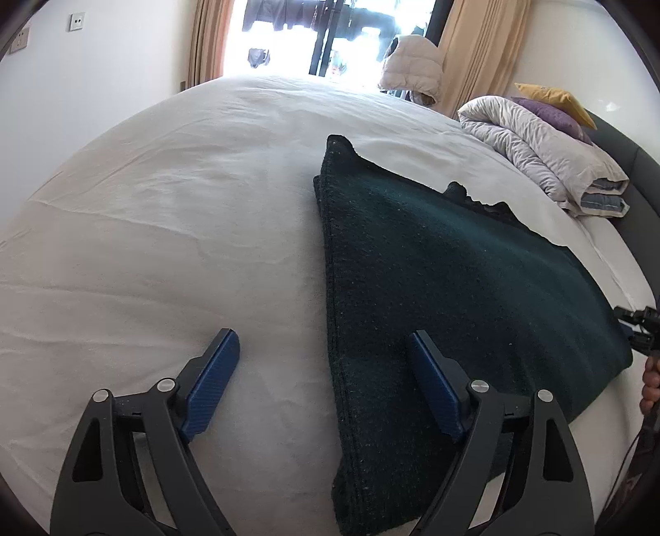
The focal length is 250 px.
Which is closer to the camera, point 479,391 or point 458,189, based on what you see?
point 479,391

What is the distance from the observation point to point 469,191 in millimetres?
354

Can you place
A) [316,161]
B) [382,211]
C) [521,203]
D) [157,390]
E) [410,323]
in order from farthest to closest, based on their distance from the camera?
[521,203]
[316,161]
[382,211]
[410,323]
[157,390]

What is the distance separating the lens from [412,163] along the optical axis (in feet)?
1.193

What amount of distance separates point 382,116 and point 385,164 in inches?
13.03

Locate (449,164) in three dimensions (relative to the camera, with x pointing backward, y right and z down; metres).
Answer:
(-0.415, 0.240, -0.202)

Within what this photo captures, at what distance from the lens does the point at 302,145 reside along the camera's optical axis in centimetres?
31.4

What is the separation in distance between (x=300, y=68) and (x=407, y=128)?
291.8 centimetres

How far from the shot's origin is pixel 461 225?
230 mm

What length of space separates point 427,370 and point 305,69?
3.473 meters

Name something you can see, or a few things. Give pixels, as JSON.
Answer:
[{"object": "white bed sheet", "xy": [164, 215]}, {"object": "rumpled white duvet", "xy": [544, 152]}, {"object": "dark headboard", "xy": [635, 173]}, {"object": "dark green knitted garment", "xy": [446, 280]}]

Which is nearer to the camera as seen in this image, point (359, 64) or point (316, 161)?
point (316, 161)

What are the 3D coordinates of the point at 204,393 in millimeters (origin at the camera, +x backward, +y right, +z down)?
(-75, -42, 44)

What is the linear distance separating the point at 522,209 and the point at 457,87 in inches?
104.25

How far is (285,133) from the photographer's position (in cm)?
33.6

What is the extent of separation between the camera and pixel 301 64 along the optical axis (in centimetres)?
238.2

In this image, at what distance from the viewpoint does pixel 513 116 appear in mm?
897

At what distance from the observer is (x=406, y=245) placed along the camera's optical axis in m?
0.182
